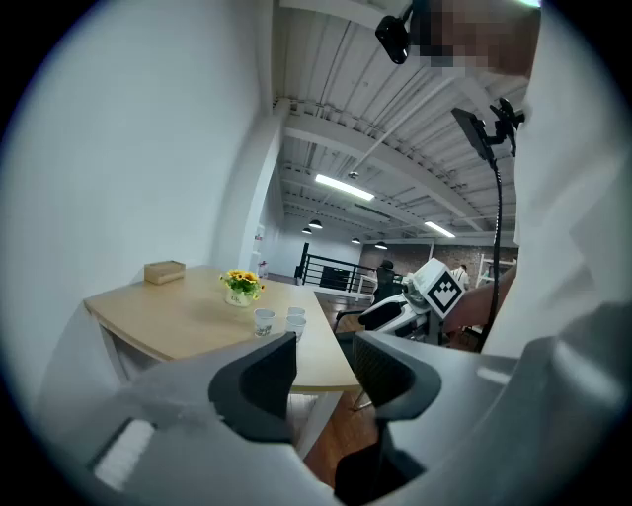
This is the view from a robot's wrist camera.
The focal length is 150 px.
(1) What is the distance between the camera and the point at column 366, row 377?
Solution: Its depth is about 8.6 cm.
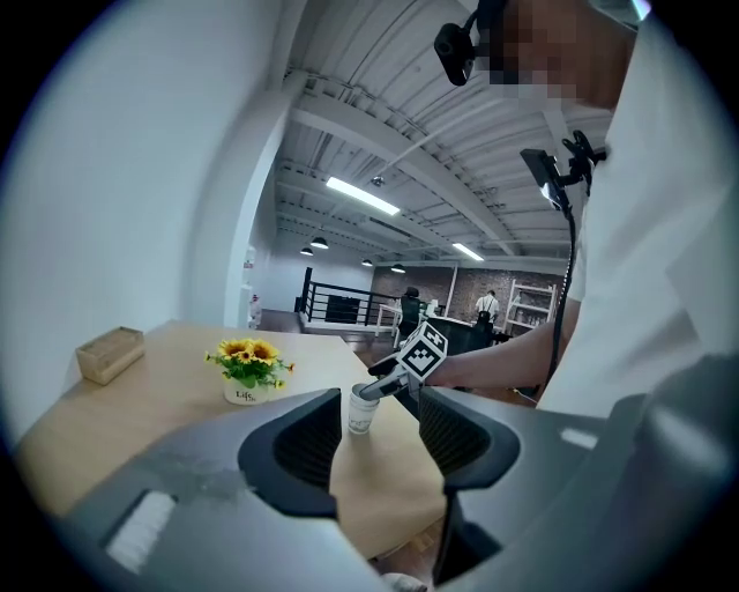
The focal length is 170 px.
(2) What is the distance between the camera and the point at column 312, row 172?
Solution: Its depth is about 271.5 cm.
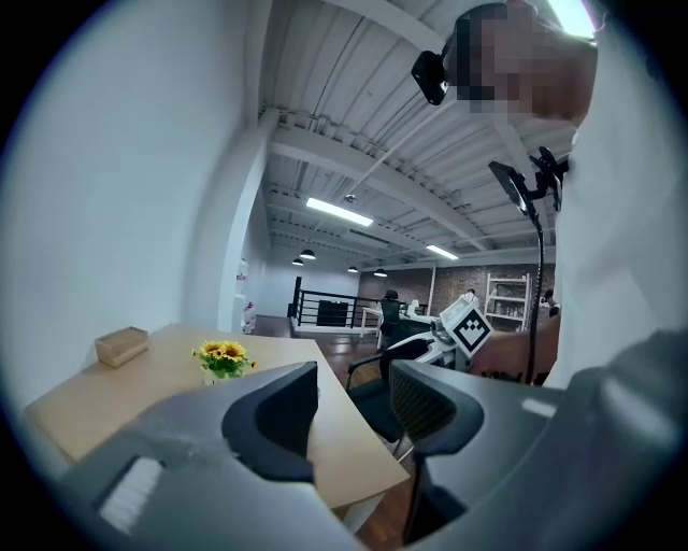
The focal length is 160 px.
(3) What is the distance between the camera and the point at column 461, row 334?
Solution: Its depth is about 21.4 cm.
